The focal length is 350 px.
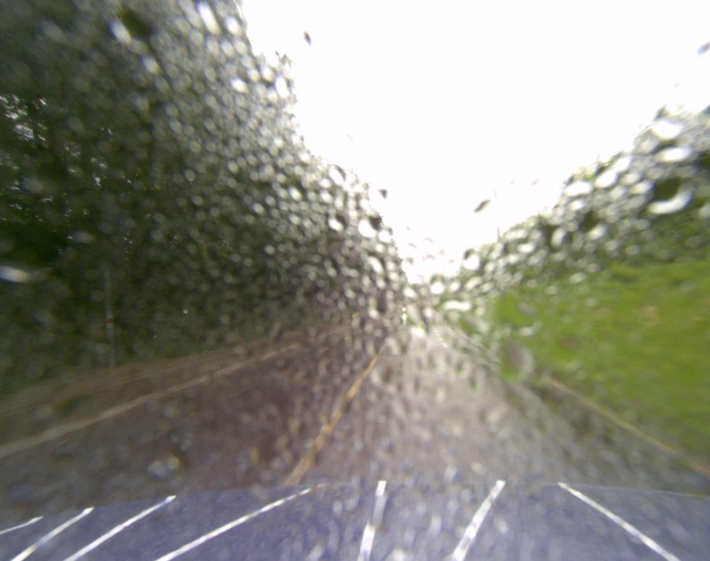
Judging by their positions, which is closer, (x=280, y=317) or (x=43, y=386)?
(x=43, y=386)

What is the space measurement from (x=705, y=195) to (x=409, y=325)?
17.1 metres

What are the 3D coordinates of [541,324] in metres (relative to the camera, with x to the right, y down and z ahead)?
(5.40, 1.25, 9.61)

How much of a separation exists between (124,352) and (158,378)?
2340mm

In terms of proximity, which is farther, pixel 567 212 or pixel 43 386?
pixel 567 212

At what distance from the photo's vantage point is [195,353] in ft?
40.8

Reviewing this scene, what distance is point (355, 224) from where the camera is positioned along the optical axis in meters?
27.4

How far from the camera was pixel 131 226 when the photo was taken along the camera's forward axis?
1008 centimetres

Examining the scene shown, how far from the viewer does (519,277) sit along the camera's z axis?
798 inches

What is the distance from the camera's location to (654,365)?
15.0 ft

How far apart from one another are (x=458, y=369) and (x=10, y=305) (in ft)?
29.2

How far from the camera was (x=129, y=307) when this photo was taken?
1028 cm

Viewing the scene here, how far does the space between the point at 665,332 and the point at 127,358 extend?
1231cm

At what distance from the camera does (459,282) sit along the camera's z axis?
5143cm

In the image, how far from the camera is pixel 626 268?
10.1 m

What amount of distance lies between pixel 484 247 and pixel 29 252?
27424 millimetres

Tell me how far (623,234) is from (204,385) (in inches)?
473

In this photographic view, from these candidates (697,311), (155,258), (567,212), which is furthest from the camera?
(567,212)

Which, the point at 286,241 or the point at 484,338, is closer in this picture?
the point at 286,241

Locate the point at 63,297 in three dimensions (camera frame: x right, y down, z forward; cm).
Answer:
(-753, 50, 984)

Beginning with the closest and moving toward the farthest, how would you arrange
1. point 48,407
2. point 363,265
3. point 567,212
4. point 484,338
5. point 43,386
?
point 48,407
point 43,386
point 484,338
point 567,212
point 363,265

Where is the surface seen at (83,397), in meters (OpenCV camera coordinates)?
(-5.23, 2.29, 7.14)

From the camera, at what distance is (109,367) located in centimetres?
980
